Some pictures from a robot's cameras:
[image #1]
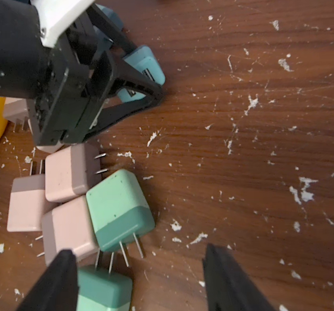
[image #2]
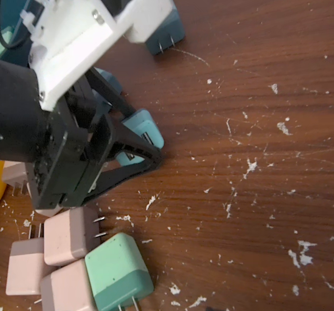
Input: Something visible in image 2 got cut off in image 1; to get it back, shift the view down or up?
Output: up
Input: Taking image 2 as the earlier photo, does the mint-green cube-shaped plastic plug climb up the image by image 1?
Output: yes
